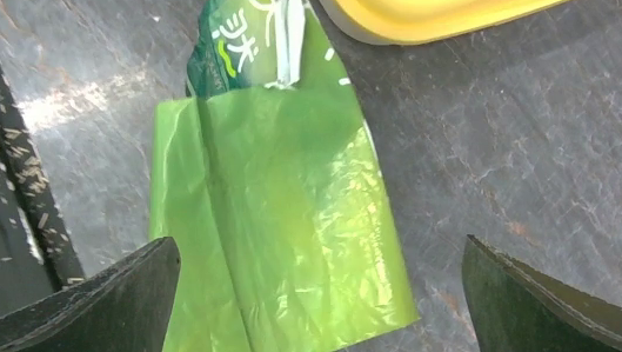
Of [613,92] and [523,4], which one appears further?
[613,92]

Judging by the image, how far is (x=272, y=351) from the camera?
0.732ft

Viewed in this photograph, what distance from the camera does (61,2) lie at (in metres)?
0.415

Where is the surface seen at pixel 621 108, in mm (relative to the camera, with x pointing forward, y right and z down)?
(530, 332, -72)

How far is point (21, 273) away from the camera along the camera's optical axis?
38.3cm

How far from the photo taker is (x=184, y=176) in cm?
22.6

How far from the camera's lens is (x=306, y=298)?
22.2cm

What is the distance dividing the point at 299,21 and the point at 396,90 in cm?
24.3

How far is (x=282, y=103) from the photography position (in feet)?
0.757

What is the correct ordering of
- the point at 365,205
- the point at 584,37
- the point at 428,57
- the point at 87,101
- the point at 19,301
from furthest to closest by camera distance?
the point at 584,37 → the point at 428,57 → the point at 87,101 → the point at 19,301 → the point at 365,205

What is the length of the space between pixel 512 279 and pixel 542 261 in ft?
1.388

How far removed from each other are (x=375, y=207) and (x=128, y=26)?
30.1cm

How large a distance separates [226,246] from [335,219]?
0.165ft

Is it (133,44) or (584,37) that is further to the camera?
(584,37)

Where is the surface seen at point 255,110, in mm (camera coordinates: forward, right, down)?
(229, -24, -29)

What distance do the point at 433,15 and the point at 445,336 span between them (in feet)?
0.911

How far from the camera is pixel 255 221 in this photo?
227 mm

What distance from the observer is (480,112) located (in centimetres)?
49.0

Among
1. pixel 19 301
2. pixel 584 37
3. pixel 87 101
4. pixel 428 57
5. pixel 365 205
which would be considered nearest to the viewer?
pixel 365 205

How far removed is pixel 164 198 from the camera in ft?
0.739

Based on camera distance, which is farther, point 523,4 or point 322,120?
point 523,4

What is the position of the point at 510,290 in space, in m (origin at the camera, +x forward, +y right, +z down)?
(0.110, 0.044, 0.025)

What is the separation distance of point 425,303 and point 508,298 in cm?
35.8
